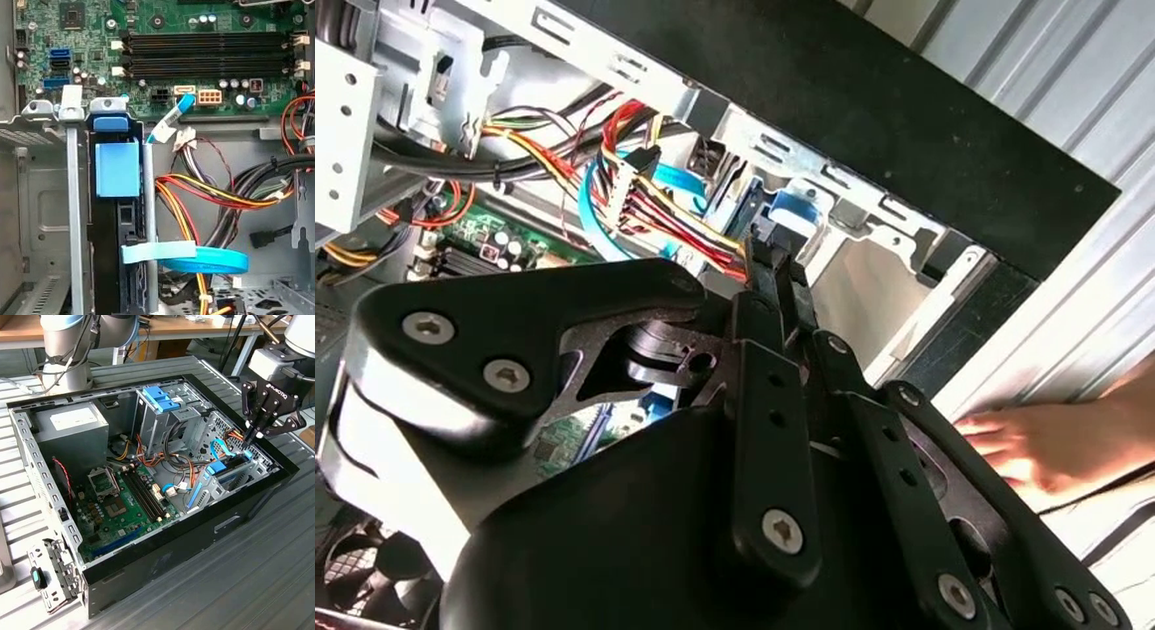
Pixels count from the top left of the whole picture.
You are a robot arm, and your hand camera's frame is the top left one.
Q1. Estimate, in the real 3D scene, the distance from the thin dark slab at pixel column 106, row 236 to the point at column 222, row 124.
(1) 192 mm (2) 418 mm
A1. 1

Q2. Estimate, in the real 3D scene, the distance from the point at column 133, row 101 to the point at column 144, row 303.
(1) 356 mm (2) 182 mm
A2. 2

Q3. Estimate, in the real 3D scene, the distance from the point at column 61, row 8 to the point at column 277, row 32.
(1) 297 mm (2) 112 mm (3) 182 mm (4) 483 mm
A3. 3

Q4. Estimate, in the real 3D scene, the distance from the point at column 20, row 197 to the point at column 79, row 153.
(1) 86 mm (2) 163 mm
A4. 2

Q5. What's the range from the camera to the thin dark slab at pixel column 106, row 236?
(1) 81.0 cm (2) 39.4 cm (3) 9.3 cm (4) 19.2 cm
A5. 4

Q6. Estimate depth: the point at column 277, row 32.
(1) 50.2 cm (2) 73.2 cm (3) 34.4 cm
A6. 3

